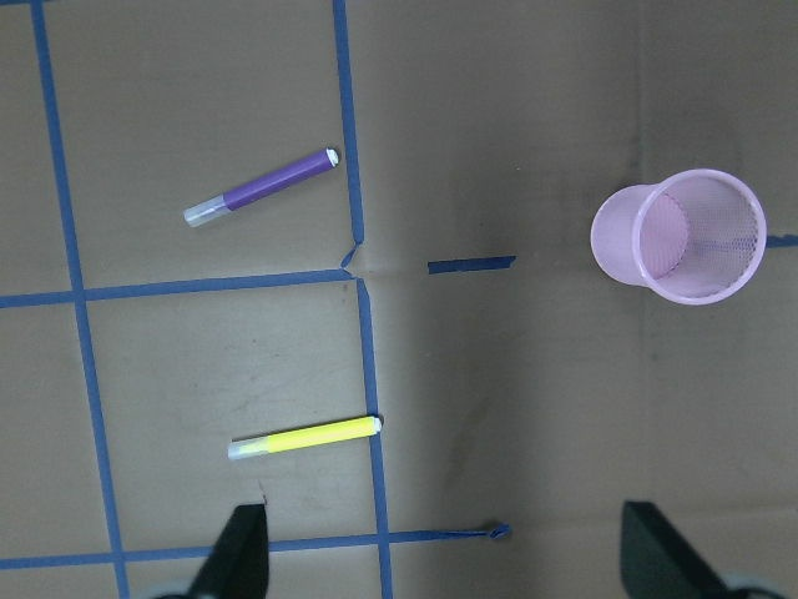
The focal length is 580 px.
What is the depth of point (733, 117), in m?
0.47
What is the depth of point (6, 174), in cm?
47.3
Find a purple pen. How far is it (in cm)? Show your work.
Position in the image: (259, 187)
Edge pixels: (185, 220), (338, 154)
Span in the image = sqrt((338 - 185)^2 + (220 - 154)^2) = 167 px
Physical span: about 13.8 cm
Depth = focal length * physical span / span in the image = 580 * 13.8 / 167 = 47.9 cm
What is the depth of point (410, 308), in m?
0.49
